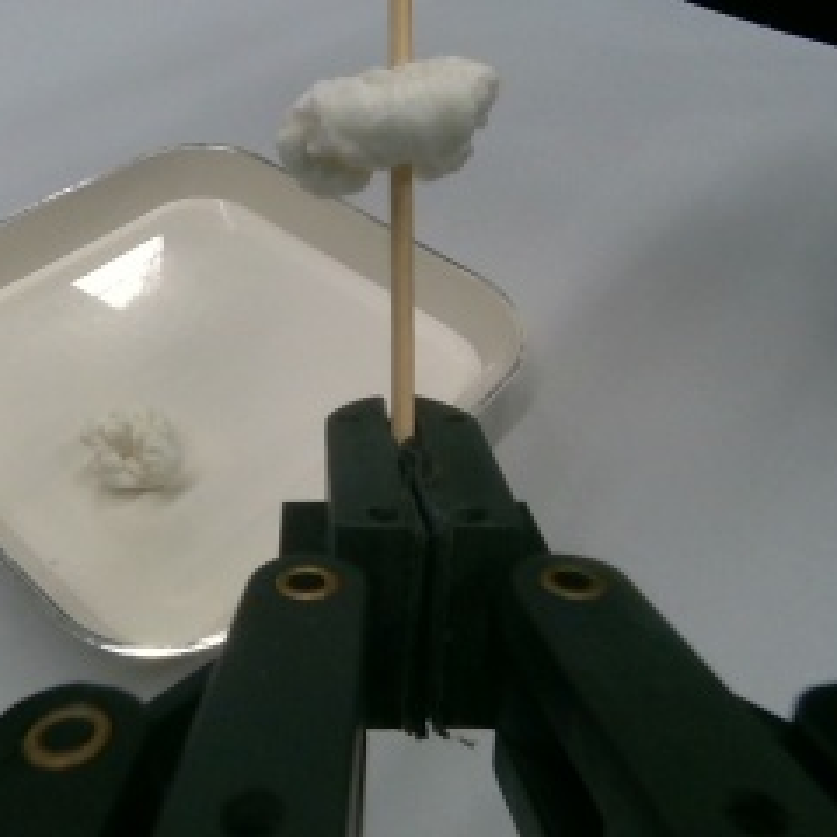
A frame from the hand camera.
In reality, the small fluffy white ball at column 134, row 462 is 2.2cm wide.
